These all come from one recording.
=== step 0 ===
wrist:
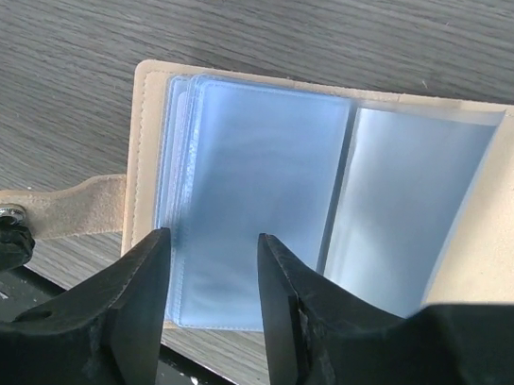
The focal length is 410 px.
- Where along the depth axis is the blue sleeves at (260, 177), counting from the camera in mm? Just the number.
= 151
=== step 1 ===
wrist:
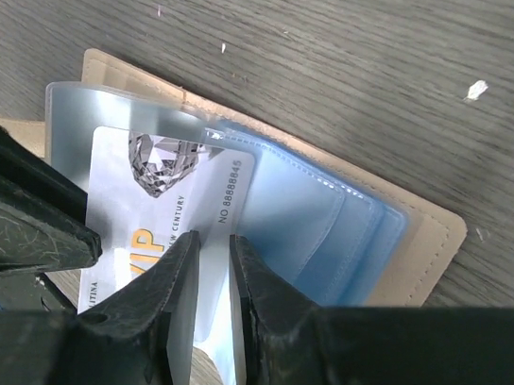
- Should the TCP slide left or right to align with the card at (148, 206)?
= left
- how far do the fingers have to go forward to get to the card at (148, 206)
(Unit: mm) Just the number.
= 7
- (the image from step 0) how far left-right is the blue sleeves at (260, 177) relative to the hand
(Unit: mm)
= right 18
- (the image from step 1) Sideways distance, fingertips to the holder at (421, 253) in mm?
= right 61
